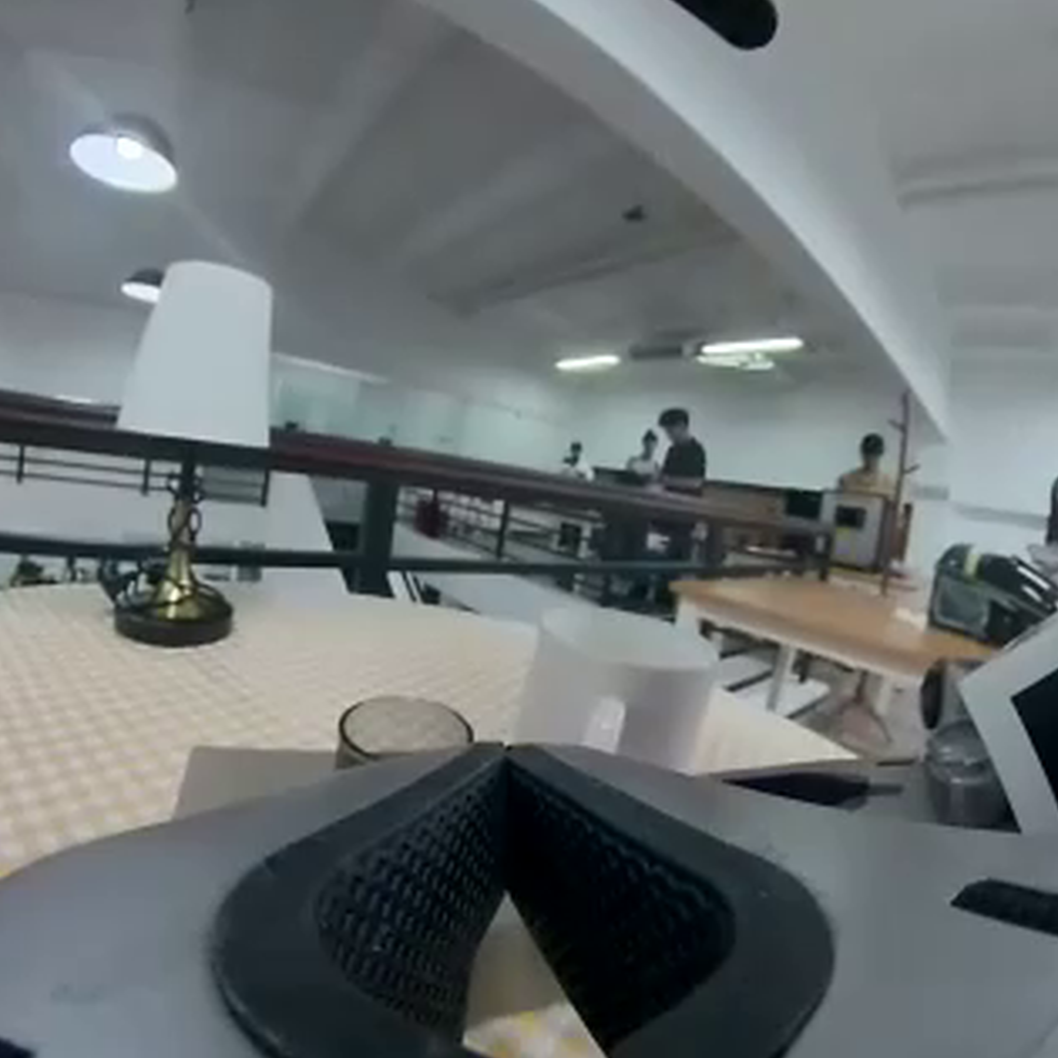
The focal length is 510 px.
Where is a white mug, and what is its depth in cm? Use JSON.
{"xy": [619, 683], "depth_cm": 17.7}
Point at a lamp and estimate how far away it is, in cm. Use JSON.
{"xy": [199, 377], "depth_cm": 42.2}
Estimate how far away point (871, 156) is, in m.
2.367
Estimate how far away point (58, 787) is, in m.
0.212
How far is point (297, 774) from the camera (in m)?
0.207
